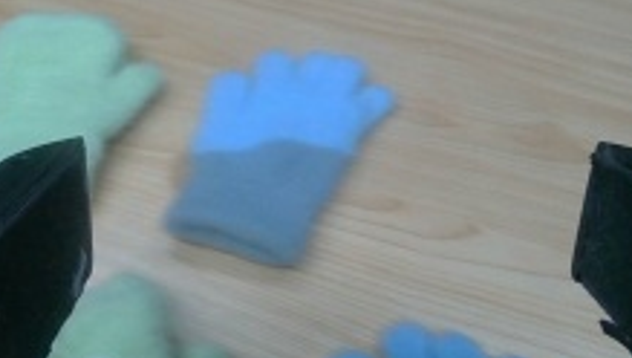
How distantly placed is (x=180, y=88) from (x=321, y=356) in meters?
0.156

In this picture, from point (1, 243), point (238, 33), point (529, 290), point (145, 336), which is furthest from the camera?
point (238, 33)

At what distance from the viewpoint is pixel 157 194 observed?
0.893 feet

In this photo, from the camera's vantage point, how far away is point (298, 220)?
9.89 inches

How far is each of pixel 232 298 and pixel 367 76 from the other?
0.145m

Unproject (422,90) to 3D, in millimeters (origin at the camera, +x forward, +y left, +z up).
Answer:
(328, -54, 46)

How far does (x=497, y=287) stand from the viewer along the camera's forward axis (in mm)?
258

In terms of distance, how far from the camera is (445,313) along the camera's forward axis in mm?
249

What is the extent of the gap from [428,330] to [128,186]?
0.140 m

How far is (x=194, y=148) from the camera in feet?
0.920

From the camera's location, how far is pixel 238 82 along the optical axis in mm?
313

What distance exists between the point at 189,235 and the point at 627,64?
25.9 cm

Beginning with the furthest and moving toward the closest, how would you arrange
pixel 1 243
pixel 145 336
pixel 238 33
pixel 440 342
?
1. pixel 238 33
2. pixel 440 342
3. pixel 145 336
4. pixel 1 243

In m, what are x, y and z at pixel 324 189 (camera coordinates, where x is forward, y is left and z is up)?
(0.267, -0.003, -0.004)

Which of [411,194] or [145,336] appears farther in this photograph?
[411,194]

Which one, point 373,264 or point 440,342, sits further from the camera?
point 373,264

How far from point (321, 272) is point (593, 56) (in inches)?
8.30

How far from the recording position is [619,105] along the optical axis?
33.2cm

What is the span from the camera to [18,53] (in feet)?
0.960

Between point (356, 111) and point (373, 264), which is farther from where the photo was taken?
point (356, 111)

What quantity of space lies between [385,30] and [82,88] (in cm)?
17.1

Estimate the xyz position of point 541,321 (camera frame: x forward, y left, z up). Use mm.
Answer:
(250, -86, -55)

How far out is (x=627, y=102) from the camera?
1.098 feet
